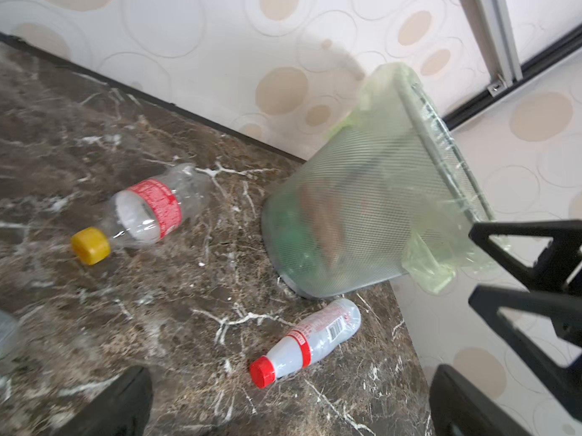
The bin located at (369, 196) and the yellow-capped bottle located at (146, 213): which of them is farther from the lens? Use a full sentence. Of the bin located at (369, 196) and the yellow-capped bottle located at (146, 213), the one with the larger depth is the bin.
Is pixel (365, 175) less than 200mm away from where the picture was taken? No.
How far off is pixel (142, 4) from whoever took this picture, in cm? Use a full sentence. In camera coordinates, pixel (142, 4) has a depth of 36.0cm.
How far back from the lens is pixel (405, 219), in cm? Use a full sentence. Measured from the camera, pixel (405, 219) is 31.9cm away.
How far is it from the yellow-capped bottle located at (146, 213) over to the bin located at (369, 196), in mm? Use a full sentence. The real-world distance between the yellow-capped bottle located at (146, 213) and the bin located at (369, 196) is approximately 247mm.
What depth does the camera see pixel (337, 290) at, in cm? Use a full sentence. Looking through the camera, pixel (337, 290) is about 45.2cm away.
